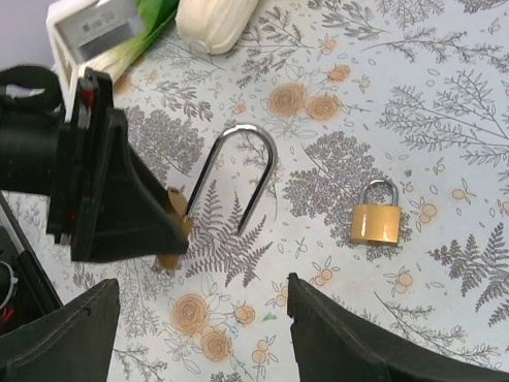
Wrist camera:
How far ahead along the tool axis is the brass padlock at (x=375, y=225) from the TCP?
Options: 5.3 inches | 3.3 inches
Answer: 5.3 inches
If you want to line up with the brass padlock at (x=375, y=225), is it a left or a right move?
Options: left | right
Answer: right
